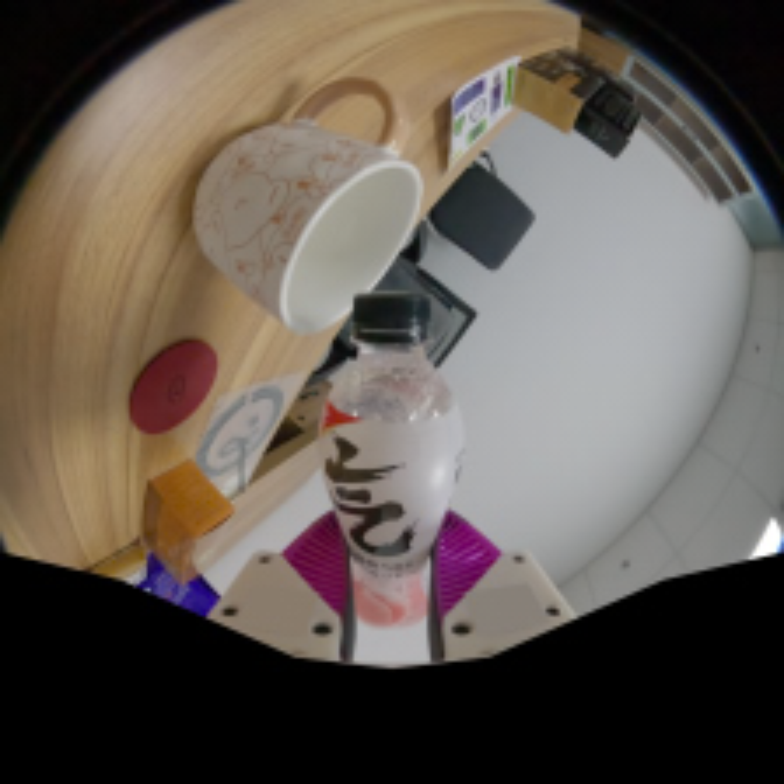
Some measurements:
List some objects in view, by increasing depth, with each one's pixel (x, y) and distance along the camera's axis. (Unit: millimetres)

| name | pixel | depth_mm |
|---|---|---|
| white mug | [302, 218] | 79 |
| red round coaster | [180, 376] | 187 |
| orange box | [183, 502] | 226 |
| black square object | [449, 320] | 1026 |
| black square object | [481, 215] | 1078 |

